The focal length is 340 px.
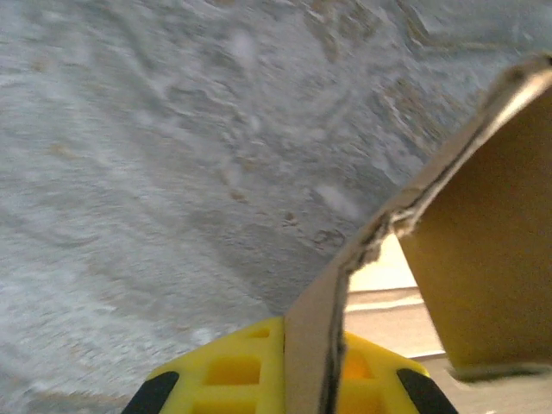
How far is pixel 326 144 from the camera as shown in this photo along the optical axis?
0.706 feet

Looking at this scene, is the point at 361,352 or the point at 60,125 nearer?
the point at 361,352

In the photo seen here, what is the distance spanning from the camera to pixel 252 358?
0.070m

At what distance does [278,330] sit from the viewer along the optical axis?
80mm

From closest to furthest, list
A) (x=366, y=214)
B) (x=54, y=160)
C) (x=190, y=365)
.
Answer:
(x=190, y=365) → (x=54, y=160) → (x=366, y=214)

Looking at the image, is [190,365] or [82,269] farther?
[82,269]

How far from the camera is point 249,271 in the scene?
0.655 feet

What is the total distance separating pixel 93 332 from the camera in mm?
178

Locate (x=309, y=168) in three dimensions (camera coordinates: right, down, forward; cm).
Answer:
(1.8, -2.4, 21.2)

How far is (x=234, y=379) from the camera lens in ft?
0.238

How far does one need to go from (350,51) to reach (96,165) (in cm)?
17.2

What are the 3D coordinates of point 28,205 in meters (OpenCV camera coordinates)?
(-0.131, -0.001, 0.174)

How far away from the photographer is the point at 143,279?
18.6 cm

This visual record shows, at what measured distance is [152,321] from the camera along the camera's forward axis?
0.186 metres

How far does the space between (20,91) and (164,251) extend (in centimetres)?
11.2

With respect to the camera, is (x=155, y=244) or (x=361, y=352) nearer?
(x=361, y=352)

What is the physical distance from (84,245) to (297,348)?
15.3cm

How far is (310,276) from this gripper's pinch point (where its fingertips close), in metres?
0.117

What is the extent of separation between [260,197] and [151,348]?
104 millimetres

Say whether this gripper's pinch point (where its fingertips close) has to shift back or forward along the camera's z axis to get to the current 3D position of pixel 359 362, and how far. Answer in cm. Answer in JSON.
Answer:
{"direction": "back", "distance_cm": 2.4}

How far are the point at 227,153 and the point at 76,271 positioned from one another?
0.340ft

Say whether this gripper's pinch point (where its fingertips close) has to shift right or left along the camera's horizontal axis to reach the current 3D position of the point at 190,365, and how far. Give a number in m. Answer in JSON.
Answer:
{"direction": "left", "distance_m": 0.019}

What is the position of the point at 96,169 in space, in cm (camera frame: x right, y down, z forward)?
(-10.0, -2.1, 18.3)

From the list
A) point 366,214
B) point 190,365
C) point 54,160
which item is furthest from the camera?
point 366,214

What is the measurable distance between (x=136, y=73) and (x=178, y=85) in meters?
0.024

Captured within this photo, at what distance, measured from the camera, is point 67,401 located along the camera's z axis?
174 millimetres

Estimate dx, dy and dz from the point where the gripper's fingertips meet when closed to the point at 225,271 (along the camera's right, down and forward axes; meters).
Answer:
(-0.033, 0.002, 0.104)
